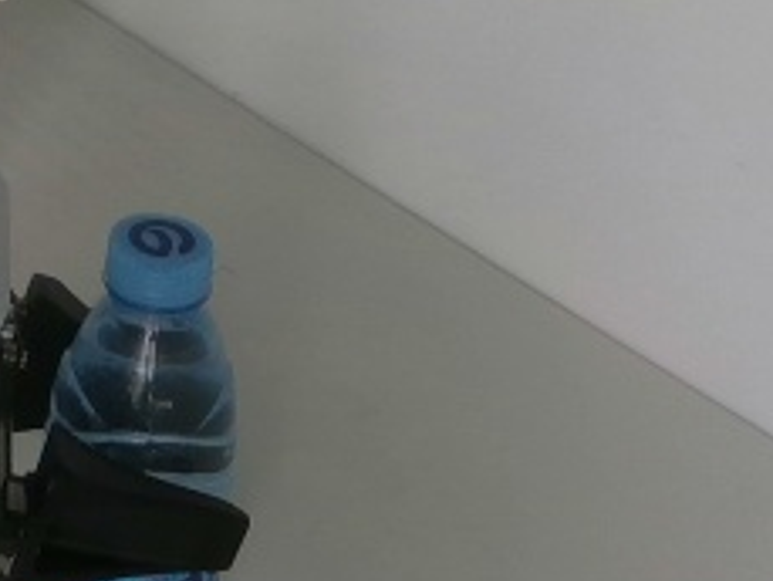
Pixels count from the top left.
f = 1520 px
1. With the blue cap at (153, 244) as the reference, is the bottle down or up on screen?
down
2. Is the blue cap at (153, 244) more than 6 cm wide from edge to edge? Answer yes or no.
no
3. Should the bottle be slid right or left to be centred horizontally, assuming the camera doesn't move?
right
